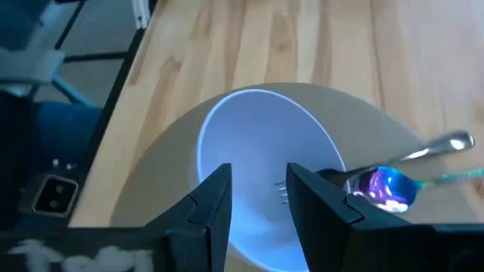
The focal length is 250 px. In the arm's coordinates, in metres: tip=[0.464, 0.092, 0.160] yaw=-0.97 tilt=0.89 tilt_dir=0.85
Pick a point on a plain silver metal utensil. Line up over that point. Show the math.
Plain silver metal utensil: at (442, 144)
Going straight down, the gripper lands at: (297, 226)
Error right in the picture ≈ 0.152 m
Error up in the picture ≈ 0.073 m
Picture right, in the arm's axes = (cos(yaw), sin(yaw)) = (cos(-0.97), sin(-0.97)) = (0.565, -0.825)
Picture up, in the arm's axes = (-sin(yaw), cos(yaw)) = (0.825, 0.565)
Move = error right × picture right + error up × picture up = 0.152 × (0.565, -0.825) + 0.073 × (0.825, 0.565) = (0.146, -0.084) m
Target = tip + move = (0.464, 0.092) + (0.146, -0.084) = (0.610, 0.008) m
Length of the move = √(0.146² + (-0.084)²) = 0.168 m
Lined up before moving (within 0.02 m)? 0.168 ≥ 0.02, so no
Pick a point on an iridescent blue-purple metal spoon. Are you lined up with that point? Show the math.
Iridescent blue-purple metal spoon: at (387, 186)
Going straight down, the gripper lands at: (297, 226)
Error right in the picture ≈ 0.084 m
Error up in the picture ≈ 0.027 m
Picture right, in the arm's axes = (cos(yaw), sin(yaw)) = (cos(-0.97), sin(-0.97)) = (0.565, -0.825)
Picture up, in the arm's axes = (-sin(yaw), cos(yaw)) = (0.825, 0.565)
Move = error right × picture right + error up × picture up = 0.084 × (0.565, -0.825) + 0.027 × (0.825, 0.565) = (0.070, -0.054) m
Target = tip + move = (0.464, 0.092) + (0.070, -0.054) = (0.534, 0.038) m
Length of the move = √(0.070² + (-0.054)²) = 0.088 m
Lined up (within 0.02 m)? 0.088 ≥ 0.02, so no
